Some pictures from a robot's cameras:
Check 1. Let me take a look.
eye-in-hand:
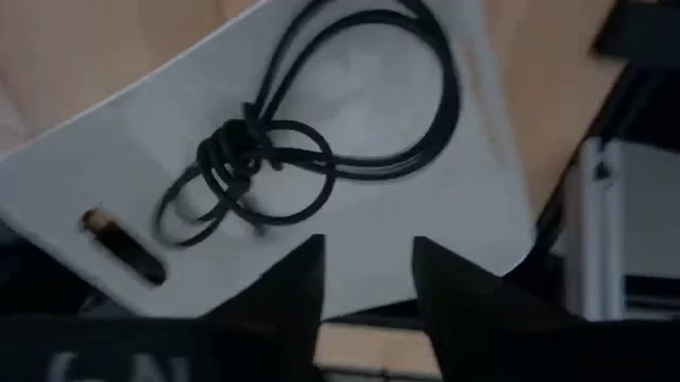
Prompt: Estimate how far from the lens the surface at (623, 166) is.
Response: about 215 millimetres

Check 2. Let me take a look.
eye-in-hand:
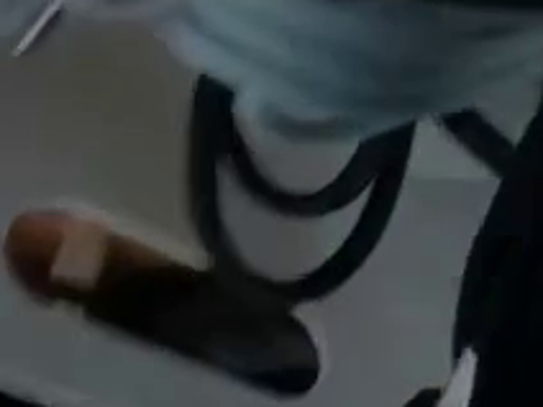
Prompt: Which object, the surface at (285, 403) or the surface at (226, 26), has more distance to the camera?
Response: the surface at (285, 403)

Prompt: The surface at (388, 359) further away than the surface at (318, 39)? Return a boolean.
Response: true

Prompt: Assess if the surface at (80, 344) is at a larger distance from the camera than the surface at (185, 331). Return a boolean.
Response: false

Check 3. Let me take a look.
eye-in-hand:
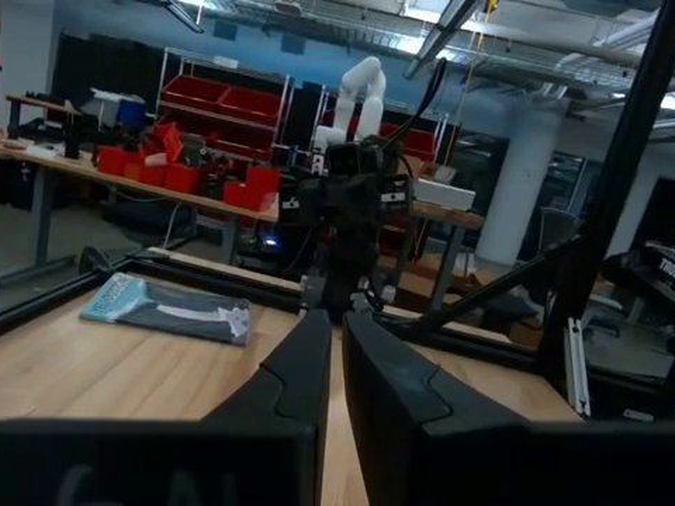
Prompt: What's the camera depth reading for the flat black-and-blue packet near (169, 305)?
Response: about 657 millimetres

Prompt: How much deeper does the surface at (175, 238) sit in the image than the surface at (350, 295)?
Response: about 2148 millimetres

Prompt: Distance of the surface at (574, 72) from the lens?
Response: about 5035 millimetres

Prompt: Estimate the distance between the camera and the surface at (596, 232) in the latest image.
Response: about 753 millimetres

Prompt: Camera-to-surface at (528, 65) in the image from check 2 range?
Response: about 102 millimetres

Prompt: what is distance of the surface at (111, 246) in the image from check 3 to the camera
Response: about 3531 millimetres

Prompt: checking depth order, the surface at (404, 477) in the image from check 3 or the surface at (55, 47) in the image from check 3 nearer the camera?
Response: the surface at (404, 477) in the image from check 3

